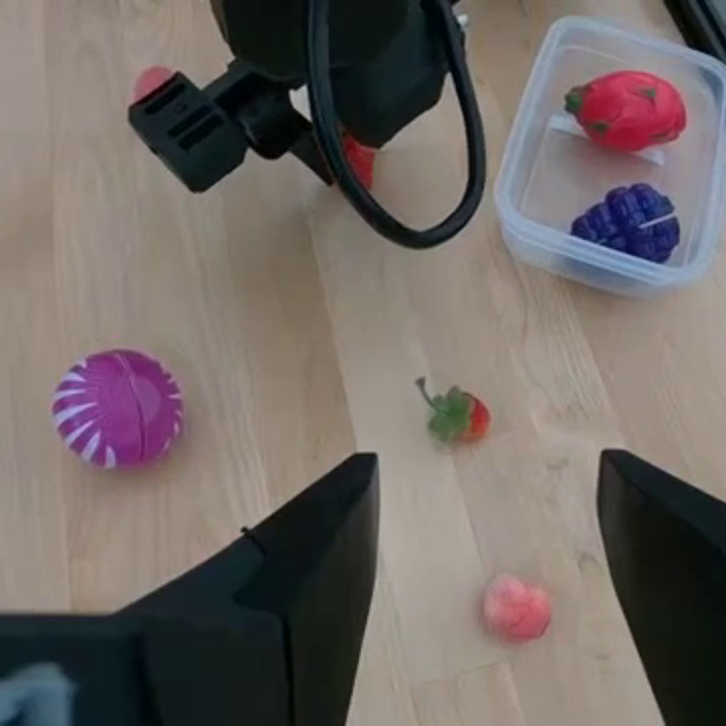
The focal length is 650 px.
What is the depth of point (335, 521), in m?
0.078
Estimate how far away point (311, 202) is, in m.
0.388
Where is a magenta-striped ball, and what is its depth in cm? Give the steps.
Pixel: (119, 402)
Edge pixels: (117, 351), (117, 466)
Size in pixels = 466 − 351 = 115 px
True size ≈ 5.2 cm
Depth = focal length × true size ÷ size in pixels = 650 × 5.2 ÷ 115 = 29.4 cm
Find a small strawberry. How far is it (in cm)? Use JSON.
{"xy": [458, 412], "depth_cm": 33.2}
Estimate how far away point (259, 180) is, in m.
0.390
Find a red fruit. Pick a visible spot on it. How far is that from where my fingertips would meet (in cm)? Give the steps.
Where the fingertips would meet: pixel (489, 479), depth ≈ 10.9 cm
Red fruit: pixel (630, 109), depth ≈ 38.9 cm
Forward = object depth − fingertip depth = 38.9 − 10.9 = 28.0 cm
Right of the fingertips ≈ 11.2 cm
Down from the fingertips ≈ -17.3 cm
Straight-line distance = √(forward² + right² + down²) = √(28.0² + 11.2² + (-17.3)²) = 34.8 cm
